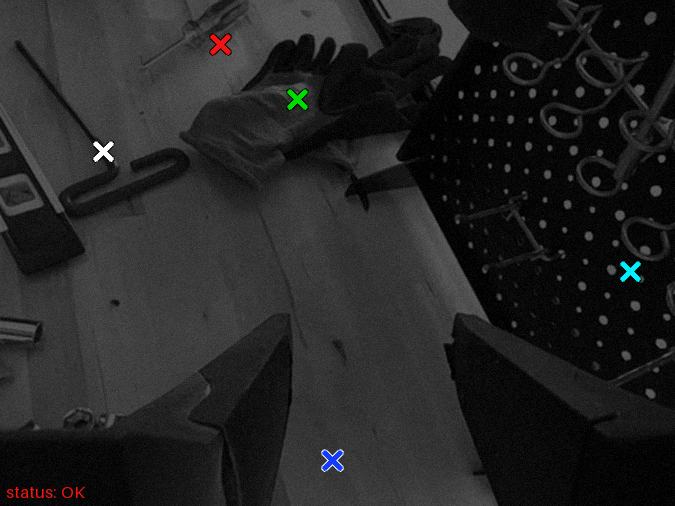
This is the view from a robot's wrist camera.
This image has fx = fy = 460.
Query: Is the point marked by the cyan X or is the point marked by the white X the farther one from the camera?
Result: the point marked by the white X
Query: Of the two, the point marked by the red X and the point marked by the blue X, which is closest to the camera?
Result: the point marked by the blue X
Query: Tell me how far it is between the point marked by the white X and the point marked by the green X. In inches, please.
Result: 6.8 in
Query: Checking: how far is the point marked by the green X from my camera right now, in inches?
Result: 16.7 in
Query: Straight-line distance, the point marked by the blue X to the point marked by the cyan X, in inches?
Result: 8.8 in
